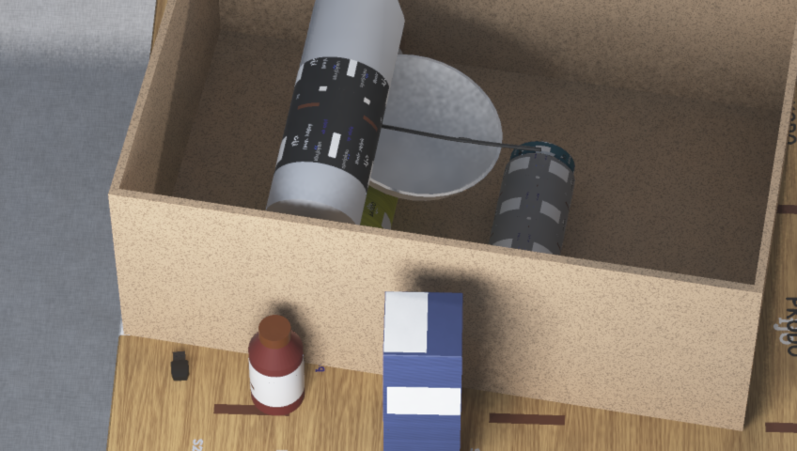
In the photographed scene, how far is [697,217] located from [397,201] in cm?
30.0

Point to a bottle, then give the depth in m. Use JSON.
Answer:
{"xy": [276, 367], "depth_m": 3.151}

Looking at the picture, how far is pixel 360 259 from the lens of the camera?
10.171ft

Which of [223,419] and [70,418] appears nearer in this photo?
[223,419]

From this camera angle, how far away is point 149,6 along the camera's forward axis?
15.352ft

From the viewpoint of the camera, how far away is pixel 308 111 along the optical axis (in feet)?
10.319

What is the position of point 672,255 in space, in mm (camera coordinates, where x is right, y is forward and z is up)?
(268, 3323, -29)

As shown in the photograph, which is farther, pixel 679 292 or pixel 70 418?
pixel 70 418

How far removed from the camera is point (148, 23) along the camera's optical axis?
466.1 cm

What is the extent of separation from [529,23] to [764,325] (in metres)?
0.393

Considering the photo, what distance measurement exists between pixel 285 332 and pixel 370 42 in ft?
0.934

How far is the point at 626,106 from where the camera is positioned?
135.31 inches

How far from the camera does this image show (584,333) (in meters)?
3.124

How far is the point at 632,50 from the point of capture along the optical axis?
133.94 inches

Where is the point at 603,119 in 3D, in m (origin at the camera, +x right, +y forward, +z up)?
(0.207, 3.426, 0.107)

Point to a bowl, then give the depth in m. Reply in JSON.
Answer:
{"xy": [440, 112], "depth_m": 3.320}

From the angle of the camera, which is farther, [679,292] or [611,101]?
[611,101]

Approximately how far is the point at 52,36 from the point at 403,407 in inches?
66.86

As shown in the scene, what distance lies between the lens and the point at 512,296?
310.0 centimetres
